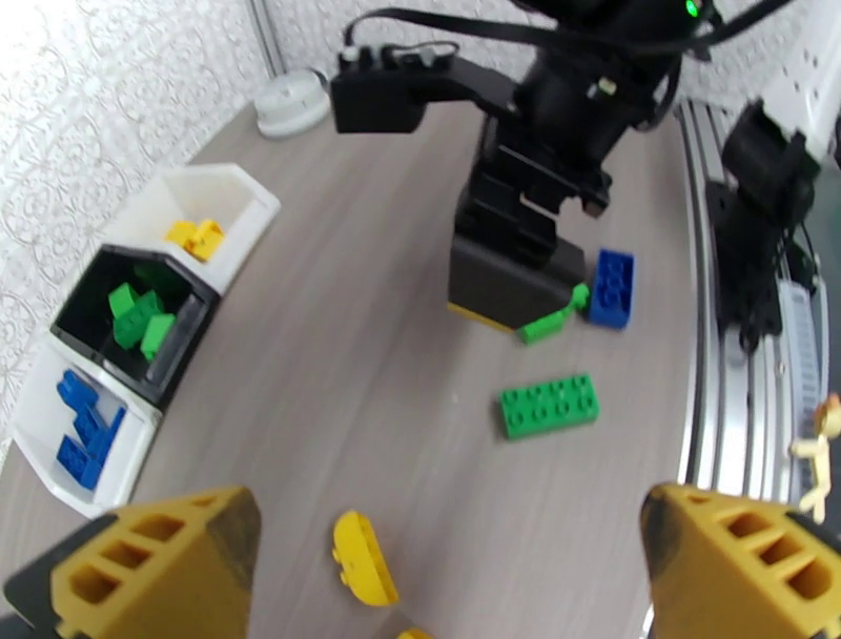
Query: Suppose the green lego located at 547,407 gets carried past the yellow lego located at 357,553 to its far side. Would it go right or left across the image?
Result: left
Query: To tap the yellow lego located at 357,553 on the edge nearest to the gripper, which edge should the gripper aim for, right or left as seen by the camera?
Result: right
